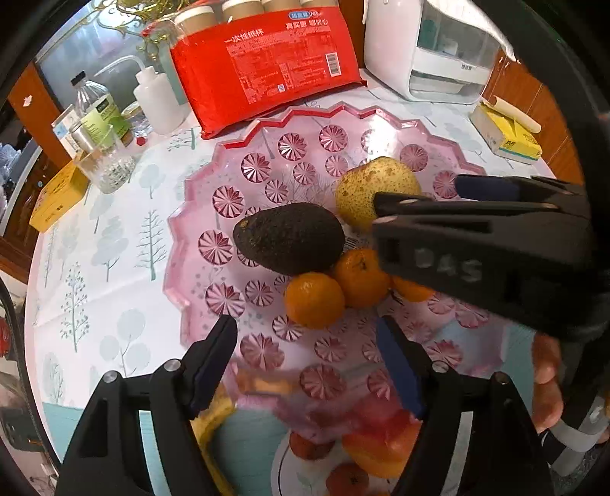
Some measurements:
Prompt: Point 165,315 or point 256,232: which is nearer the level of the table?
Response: point 165,315

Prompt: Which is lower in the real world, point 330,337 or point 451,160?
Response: point 330,337

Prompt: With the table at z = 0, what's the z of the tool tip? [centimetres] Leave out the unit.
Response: 6

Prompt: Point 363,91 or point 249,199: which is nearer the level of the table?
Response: point 363,91

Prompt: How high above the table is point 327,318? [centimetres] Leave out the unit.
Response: 4

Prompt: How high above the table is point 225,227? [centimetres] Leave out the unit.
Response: 4

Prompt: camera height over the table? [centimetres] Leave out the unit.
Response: 19

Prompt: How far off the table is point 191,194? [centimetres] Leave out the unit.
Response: 6

